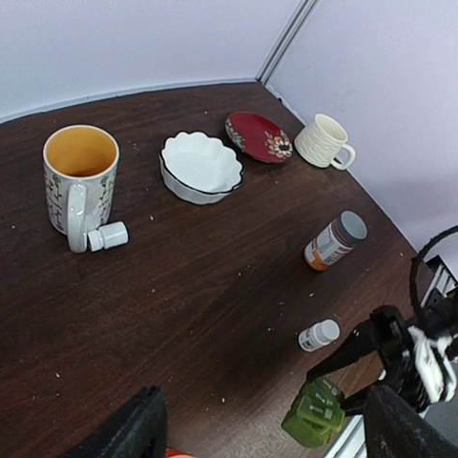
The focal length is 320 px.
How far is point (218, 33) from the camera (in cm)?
62.7
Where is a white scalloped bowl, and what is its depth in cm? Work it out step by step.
Location: (202, 169)
Edge pixels: (160, 153), (240, 184)
Span in pixels = sqrt((240 - 160)**2 + (184 - 153)**2) = 86 px
True span ~ 13.6 cm
Distance from the camera = focal length * true span / span in pixels = 320 * 13.6 / 86 = 50.6 cm
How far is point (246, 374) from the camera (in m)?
0.384
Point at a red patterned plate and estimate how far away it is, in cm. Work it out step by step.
Location: (260, 138)
Edge pixels: (226, 121), (291, 154)
Span in pixels = sqrt((291 - 226)**2 + (154 - 121)**2) = 73 px
True span ~ 15.4 cm
Distance from the camera = focal length * true span / span in pixels = 320 * 15.4 / 73 = 67.5 cm
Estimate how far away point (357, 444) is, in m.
0.387
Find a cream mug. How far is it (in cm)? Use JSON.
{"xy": [322, 140], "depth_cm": 66.5}
